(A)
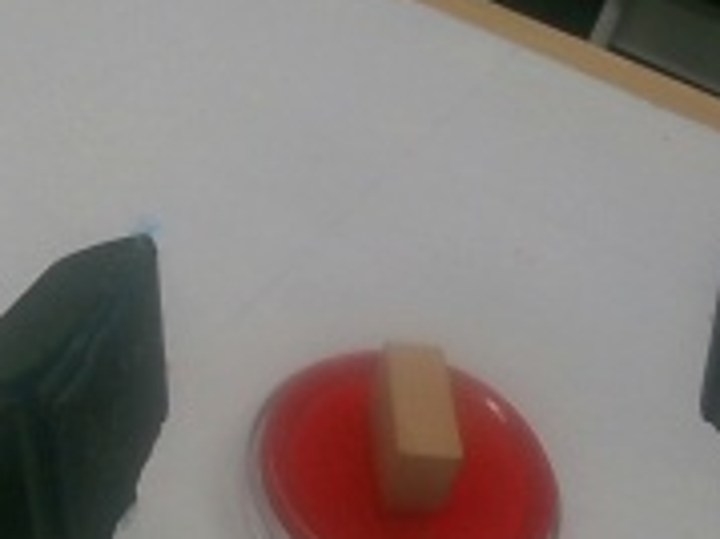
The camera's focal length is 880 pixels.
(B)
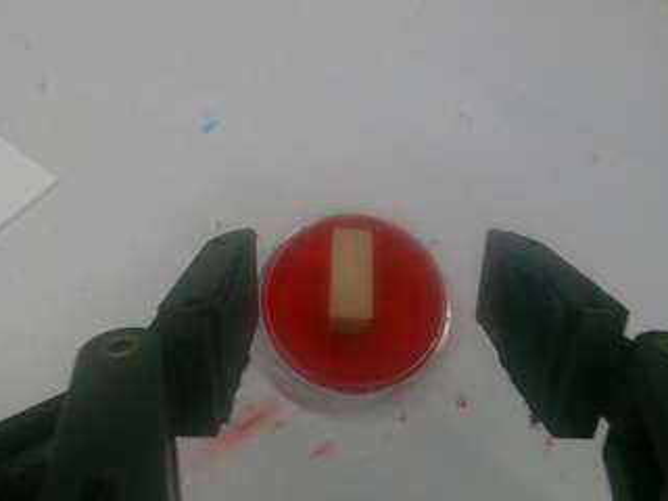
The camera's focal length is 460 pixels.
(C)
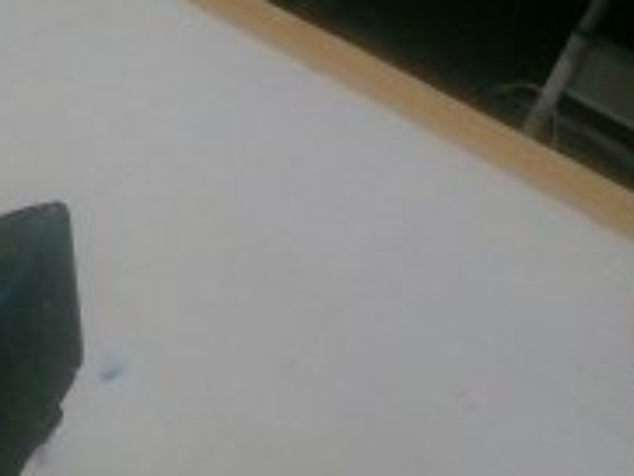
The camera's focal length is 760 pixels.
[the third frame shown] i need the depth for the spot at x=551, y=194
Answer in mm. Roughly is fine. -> From where the picture was taken, the spot at x=551, y=194 is about 480 millimeters away.
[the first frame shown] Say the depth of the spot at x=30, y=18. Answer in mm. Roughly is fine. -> The depth of the spot at x=30, y=18 is 379 millimeters.
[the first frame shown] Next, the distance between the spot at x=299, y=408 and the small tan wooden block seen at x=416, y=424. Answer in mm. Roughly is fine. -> Measured point to point, the spot at x=299, y=408 and the small tan wooden block seen at x=416, y=424 are 38 millimeters apart.
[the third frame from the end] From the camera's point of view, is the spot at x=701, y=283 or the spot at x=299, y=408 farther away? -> Depth comparison of the spot at x=299, y=408 and the spot at x=701, y=283: the farther is the spot at x=701, y=283.
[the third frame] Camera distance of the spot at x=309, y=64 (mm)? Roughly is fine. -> The spot at x=309, y=64 sits 522 millimeters from the camera.
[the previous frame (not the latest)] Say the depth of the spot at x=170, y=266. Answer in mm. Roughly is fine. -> The z-distance from the camera to the spot at x=170, y=266 is 201 millimeters.
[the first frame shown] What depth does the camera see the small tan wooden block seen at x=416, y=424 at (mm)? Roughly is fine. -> The scene depth at the small tan wooden block seen at x=416, y=424 is 200 millimeters.
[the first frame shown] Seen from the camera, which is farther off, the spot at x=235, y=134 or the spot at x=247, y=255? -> Out of the spot at x=235, y=134 and the spot at x=247, y=255, the one further from the camera is the spot at x=235, y=134.
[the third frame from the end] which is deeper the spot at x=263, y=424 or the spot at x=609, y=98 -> As for the spot at x=263, y=424 and the spot at x=609, y=98, the farther away is the spot at x=609, y=98.
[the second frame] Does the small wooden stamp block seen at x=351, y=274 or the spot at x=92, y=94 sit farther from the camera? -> Between the small wooden stamp block seen at x=351, y=274 and the spot at x=92, y=94, the greater distance from the camera belongs to the spot at x=92, y=94.
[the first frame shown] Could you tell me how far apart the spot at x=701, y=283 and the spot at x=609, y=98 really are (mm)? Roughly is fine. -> Measured in 3D, the distance from the spot at x=701, y=283 to the spot at x=609, y=98 is 147 millimeters.
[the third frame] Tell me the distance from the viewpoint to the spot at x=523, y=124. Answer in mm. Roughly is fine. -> The distance between the lens and the spot at x=523, y=124 is 1745 millimeters.
